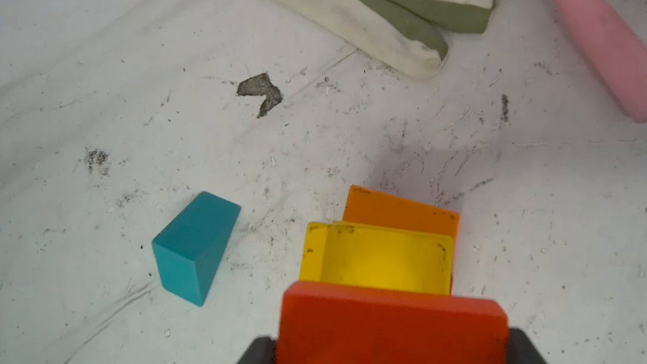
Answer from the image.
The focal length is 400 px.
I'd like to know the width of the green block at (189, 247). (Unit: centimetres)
Looks like 3.5 cm.
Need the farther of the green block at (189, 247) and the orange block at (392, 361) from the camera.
Looks like the green block.
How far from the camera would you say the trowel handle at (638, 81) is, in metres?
The depth is 0.204 m.
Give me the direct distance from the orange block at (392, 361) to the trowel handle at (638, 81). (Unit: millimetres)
The distance is about 185 mm.
